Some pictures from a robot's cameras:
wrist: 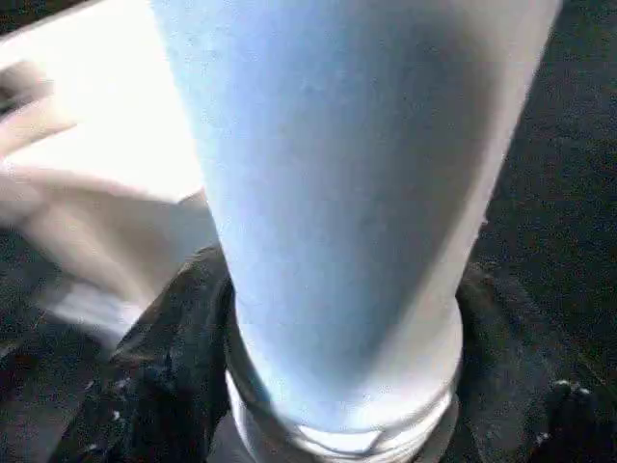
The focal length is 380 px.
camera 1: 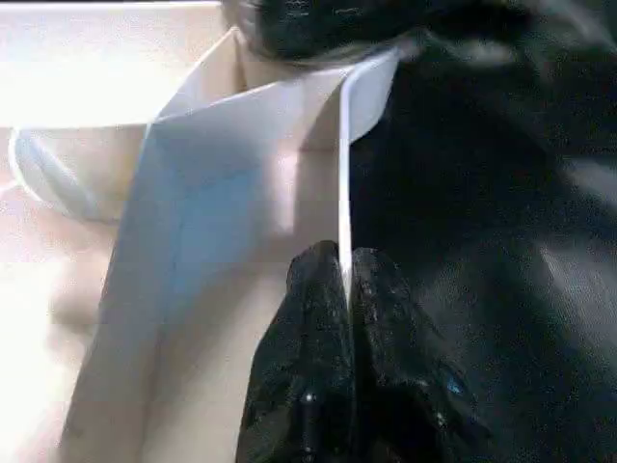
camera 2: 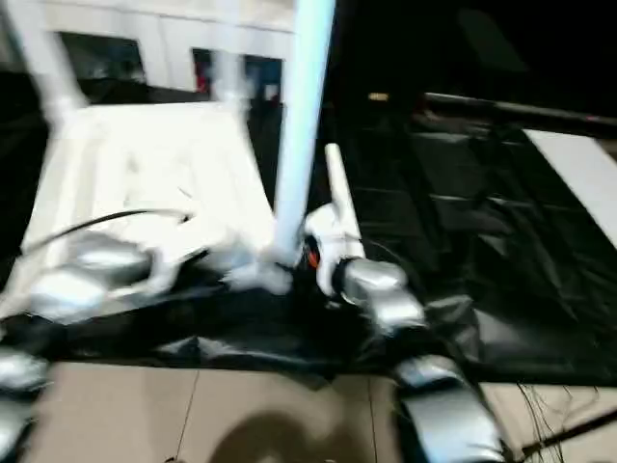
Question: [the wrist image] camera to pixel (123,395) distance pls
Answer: 2.2 inches

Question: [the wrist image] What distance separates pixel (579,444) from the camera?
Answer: 2.3 inches

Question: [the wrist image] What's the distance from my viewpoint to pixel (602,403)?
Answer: 2.2 inches

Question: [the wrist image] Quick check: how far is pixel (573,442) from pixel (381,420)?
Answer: 1.2 inches

